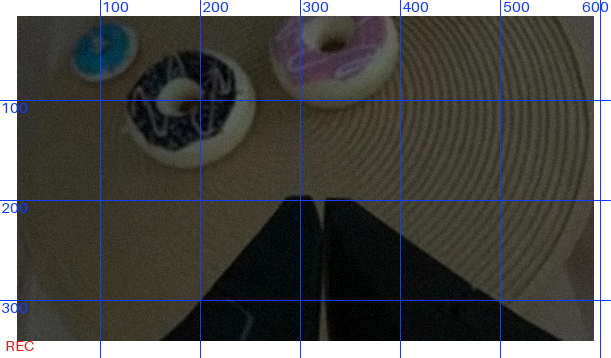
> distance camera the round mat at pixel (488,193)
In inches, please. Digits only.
16.3
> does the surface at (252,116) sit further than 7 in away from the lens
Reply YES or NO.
YES
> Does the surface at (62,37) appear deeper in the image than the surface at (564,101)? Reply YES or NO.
YES
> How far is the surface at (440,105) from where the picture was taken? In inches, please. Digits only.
17.5
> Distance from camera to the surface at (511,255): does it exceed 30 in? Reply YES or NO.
NO
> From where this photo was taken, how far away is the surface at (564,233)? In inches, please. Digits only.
15.6
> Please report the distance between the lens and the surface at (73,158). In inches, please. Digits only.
18.8
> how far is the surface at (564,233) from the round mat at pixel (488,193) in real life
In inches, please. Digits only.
1.7
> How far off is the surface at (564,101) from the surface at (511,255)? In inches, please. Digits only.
4.0
